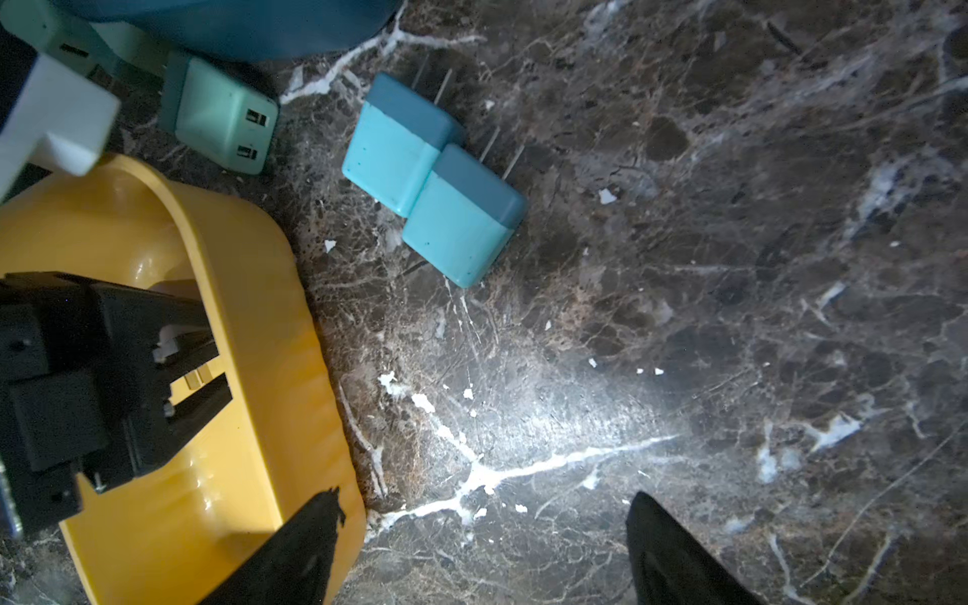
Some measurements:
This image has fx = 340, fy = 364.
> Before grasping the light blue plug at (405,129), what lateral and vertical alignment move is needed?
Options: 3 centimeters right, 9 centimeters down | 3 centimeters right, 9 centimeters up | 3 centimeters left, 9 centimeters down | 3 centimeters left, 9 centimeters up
3 centimeters left, 9 centimeters up
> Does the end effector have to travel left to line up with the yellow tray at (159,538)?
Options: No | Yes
Yes
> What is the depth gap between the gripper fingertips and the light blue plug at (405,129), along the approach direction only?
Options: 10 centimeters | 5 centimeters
10 centimeters
